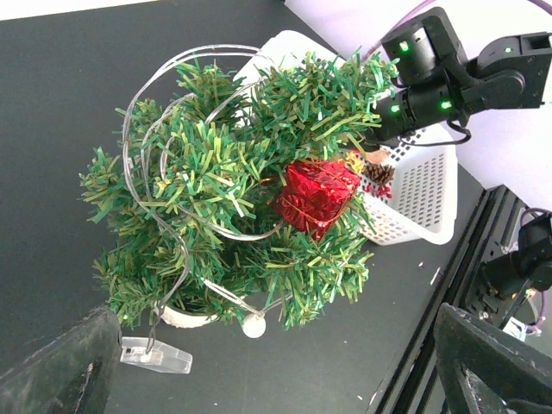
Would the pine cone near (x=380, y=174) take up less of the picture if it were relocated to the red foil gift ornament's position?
no
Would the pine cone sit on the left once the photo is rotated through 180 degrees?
yes
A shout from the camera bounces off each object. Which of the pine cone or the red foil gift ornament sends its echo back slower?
the pine cone
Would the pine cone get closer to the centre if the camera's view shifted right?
yes
